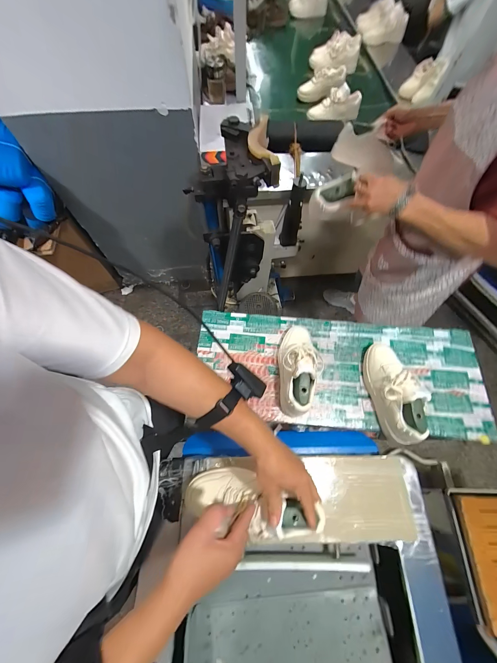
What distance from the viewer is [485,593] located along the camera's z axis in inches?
23.98

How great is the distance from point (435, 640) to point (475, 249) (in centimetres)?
75.0

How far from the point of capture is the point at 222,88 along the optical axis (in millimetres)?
1185

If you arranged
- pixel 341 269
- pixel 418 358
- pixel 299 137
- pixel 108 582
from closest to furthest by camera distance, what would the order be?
pixel 108 582
pixel 418 358
pixel 299 137
pixel 341 269

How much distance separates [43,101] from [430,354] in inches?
56.35

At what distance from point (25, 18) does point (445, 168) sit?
1075mm

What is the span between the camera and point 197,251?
143.9cm

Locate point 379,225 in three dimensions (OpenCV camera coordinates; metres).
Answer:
(0.587, -0.476, 1.138)

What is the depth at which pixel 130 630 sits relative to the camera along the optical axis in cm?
28.2

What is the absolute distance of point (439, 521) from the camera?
982 millimetres

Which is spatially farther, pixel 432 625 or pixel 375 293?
pixel 375 293

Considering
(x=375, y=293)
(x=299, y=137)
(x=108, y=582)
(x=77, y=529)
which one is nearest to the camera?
(x=77, y=529)

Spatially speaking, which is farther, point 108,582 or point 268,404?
point 268,404

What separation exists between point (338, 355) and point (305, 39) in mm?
2004

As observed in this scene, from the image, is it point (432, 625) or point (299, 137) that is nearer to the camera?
point (432, 625)

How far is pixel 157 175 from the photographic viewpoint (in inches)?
44.29

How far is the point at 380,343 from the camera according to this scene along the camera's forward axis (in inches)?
29.14

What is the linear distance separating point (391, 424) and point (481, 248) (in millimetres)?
430

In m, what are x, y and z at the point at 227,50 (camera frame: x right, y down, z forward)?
(-0.107, -1.459, 1.323)

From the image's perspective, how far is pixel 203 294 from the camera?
1.585m

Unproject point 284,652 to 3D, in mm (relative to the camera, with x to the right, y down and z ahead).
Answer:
(69, 619, 490)

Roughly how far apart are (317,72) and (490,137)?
4.030 ft

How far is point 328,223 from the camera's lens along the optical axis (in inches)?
45.63
